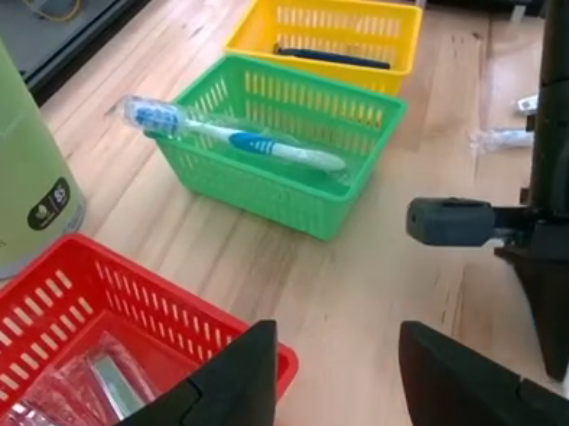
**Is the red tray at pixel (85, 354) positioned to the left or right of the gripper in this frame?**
left

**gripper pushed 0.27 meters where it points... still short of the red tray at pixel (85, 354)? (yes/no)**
No.

